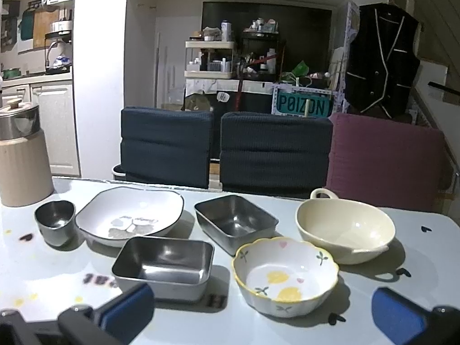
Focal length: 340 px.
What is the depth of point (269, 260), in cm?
51.9
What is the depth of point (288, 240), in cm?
52.7
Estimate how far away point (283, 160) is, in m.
1.150
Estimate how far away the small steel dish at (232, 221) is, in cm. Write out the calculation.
Physical span: about 10.9 cm
Opposite edges: (206, 234), (260, 207)
Span in the image = sqrt((260 - 206)^2 + (234 - 207)^2) = 60 px
Depth = focal length * physical span / span in the image = 340 * 10.9 / 60 = 61.8 cm
